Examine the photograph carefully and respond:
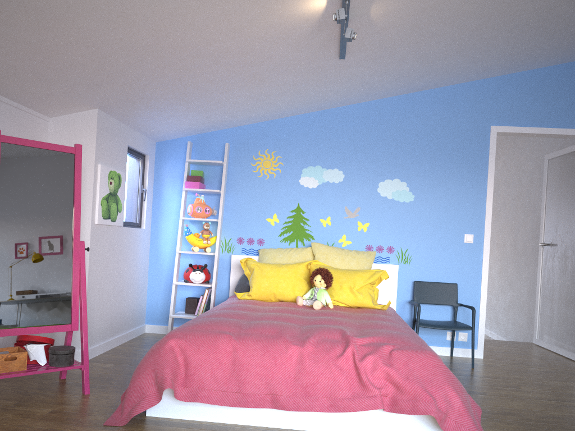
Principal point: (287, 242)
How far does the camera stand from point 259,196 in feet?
15.5

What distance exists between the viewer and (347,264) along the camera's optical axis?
429 cm

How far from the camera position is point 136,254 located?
4500 mm

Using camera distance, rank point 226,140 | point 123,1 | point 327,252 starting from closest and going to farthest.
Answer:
point 123,1, point 327,252, point 226,140

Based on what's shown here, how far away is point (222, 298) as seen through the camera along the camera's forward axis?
15.6ft

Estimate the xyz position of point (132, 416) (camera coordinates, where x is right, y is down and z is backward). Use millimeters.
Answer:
(-765, 857, -2451)

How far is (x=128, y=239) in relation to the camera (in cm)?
430

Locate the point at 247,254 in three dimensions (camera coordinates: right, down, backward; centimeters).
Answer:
(-38, 11, -473)

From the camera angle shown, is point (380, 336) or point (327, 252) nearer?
point (380, 336)

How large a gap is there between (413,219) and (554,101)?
1.64 meters

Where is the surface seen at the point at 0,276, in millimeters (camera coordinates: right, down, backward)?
(-1576, 188, -2733)

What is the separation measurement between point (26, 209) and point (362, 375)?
209 centimetres

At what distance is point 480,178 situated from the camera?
14.9 ft

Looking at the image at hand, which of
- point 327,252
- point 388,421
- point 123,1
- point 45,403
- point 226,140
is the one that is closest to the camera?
point 123,1

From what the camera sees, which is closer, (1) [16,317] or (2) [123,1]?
(2) [123,1]

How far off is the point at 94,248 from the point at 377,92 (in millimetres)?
2722

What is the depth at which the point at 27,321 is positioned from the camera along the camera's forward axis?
2.82 meters

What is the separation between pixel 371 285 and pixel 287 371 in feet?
5.69

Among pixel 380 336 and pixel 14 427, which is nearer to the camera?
pixel 14 427

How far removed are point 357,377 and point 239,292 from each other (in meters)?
2.01

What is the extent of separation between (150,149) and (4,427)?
292cm

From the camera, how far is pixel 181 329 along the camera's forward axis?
9.18ft

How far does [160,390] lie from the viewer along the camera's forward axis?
2.46 metres
